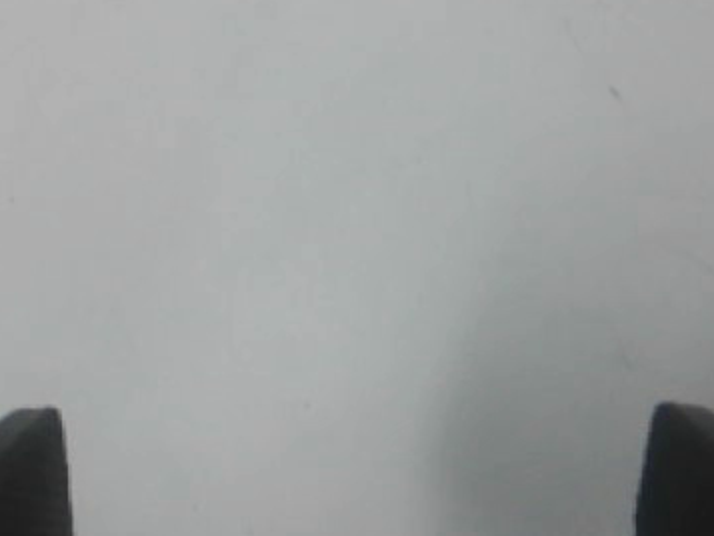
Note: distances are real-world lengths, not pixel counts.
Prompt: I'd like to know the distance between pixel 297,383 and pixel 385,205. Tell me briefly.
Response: Somewhere around 4.9 centimetres.

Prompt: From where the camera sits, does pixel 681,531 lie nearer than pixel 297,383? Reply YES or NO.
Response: YES

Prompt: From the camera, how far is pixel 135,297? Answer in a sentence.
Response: Pixel 135,297 sits about 25.7 centimetres away.

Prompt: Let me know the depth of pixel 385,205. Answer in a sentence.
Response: The depth is 24.7 centimetres.

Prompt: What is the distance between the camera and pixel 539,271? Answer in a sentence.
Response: Pixel 539,271 sits about 23.9 centimetres away.

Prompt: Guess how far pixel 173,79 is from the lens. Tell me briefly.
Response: Close to 26.0 centimetres.

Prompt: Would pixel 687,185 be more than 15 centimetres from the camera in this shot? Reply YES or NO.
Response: YES

